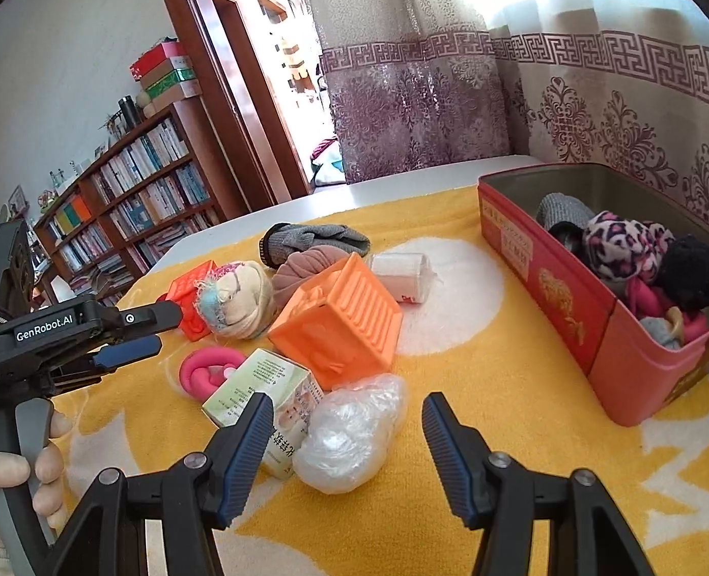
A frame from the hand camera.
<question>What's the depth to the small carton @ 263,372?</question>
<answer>Roughly 16 centimeters.</answer>
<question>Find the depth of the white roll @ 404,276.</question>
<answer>Roughly 22 centimeters.</answer>
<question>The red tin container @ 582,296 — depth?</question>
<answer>Roughly 14 centimeters.</answer>
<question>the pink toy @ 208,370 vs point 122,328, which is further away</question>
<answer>The pink toy @ 208,370.</answer>
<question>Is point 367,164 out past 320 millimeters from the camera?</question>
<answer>Yes.</answer>
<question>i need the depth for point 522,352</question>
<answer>Roughly 17 centimeters.</answer>
